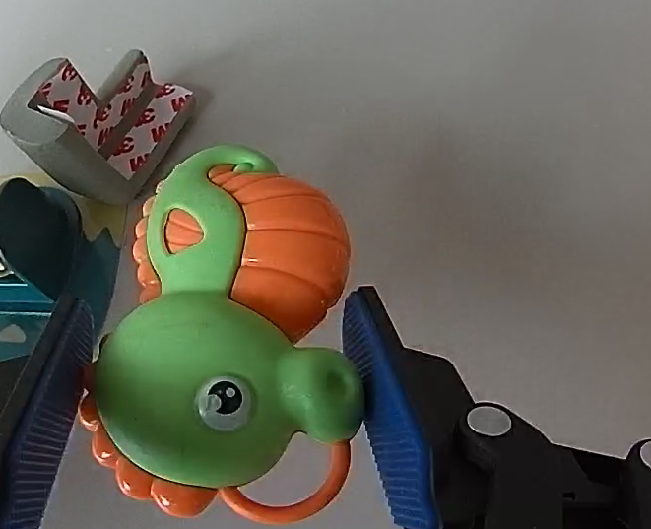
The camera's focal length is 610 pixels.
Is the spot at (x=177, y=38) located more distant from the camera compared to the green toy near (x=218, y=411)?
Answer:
yep
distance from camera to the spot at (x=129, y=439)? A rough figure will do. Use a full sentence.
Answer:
The camera is separated from the spot at (x=129, y=439) by 4 in.
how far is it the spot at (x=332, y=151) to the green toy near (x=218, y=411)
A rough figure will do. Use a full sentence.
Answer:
As the crow flies, the spot at (x=332, y=151) to the green toy near (x=218, y=411) is 6 in.
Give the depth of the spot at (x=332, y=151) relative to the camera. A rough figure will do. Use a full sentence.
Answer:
The spot at (x=332, y=151) is at a depth of 9 in.
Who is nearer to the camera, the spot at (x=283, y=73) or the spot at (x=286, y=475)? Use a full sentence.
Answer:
Between the spot at (x=283, y=73) and the spot at (x=286, y=475), the one that comes first in depth is the spot at (x=286, y=475).
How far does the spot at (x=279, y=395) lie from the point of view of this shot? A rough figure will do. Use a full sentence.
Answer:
The image puts the spot at (x=279, y=395) at a depth of 4 in.
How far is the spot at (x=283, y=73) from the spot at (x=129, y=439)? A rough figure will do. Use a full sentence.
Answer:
The distance separating the spot at (x=283, y=73) and the spot at (x=129, y=439) is roughly 7 in.
